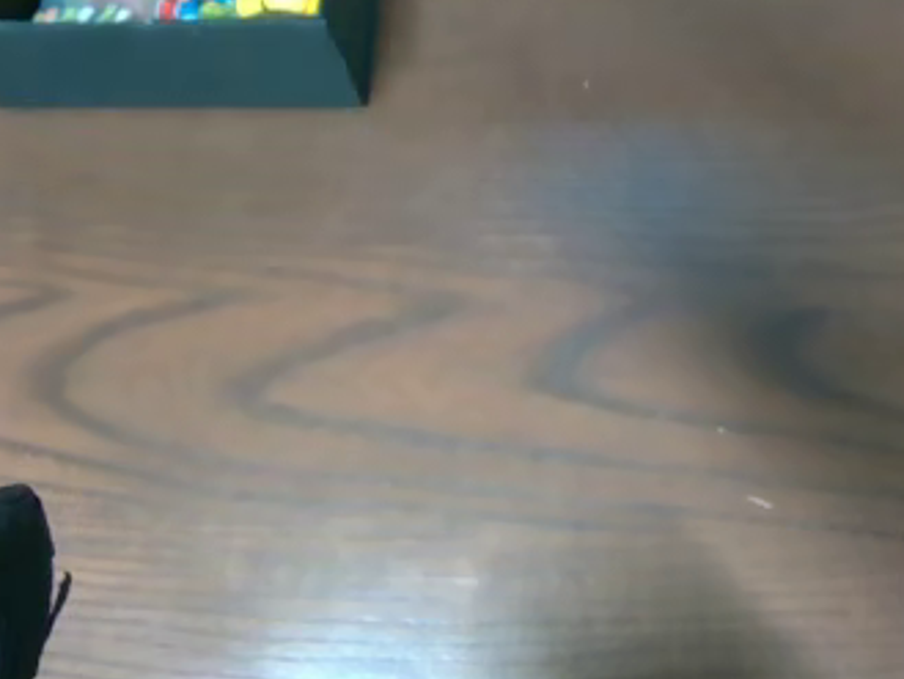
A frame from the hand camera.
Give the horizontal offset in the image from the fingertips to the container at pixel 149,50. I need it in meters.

0.149 meters left

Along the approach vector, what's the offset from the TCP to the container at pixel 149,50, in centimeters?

33.1 centimeters

